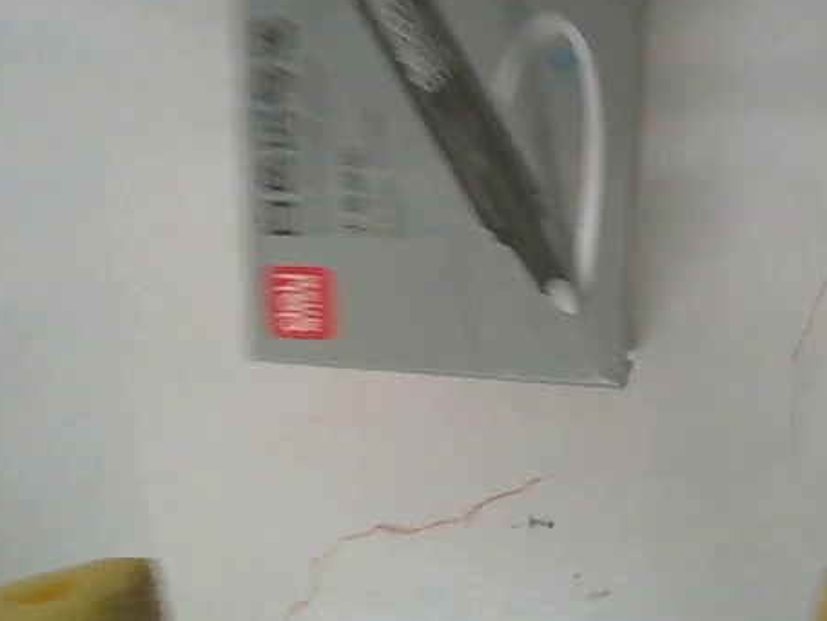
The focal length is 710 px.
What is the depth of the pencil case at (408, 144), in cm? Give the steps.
True size ~ 8.2 cm
Edge pixels: (249, 144), (635, 144)
Size in the image = 635 - 249 = 386 px
Distance from the camera = focal length * true size / size in the image = 710 * 8.2 / 386 = 15.1 cm
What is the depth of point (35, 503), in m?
0.227
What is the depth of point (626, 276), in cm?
15.5
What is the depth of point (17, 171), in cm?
20.8
